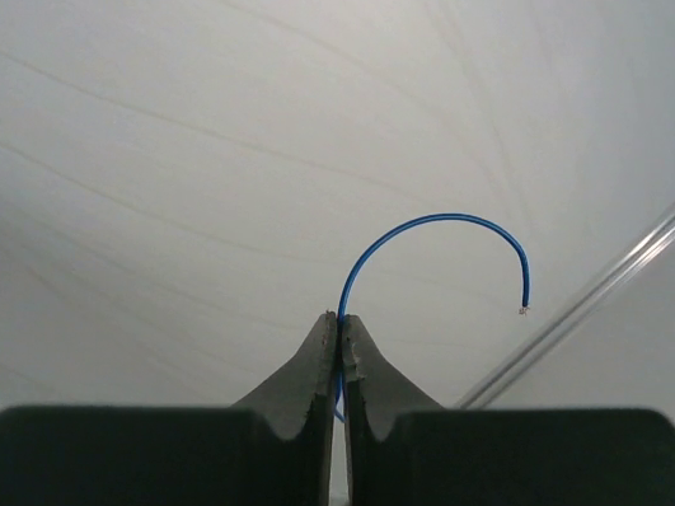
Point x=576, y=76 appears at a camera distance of 57 centimeters.
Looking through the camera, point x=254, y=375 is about 68 centimeters away.
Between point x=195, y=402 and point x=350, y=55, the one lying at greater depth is point x=195, y=402.
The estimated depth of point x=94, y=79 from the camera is 42 centimeters.
